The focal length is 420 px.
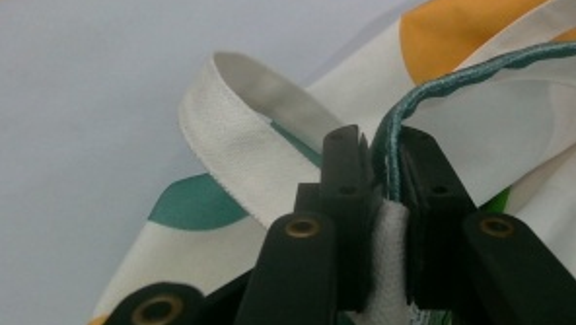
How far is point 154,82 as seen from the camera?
0.923 ft

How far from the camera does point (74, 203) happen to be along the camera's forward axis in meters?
0.257

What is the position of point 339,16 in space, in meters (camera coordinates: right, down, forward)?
(0.038, -0.106, 0.300)

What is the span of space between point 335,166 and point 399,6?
0.253m

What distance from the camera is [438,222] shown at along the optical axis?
0.077 metres

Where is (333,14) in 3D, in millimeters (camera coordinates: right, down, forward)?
(34, -108, 301)

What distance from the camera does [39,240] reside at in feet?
0.823

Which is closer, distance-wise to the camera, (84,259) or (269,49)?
(84,259)

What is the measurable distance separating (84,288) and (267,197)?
17.5 cm

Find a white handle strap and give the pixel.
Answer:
(234, 115)

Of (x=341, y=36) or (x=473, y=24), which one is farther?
(x=341, y=36)

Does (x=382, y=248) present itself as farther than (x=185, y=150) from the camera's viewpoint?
No

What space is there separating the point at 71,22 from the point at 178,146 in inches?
4.65

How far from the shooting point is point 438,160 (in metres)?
0.091

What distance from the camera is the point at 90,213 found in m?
0.256

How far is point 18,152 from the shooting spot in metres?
0.266

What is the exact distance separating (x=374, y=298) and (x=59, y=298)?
8.45 inches

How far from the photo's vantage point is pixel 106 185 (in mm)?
261
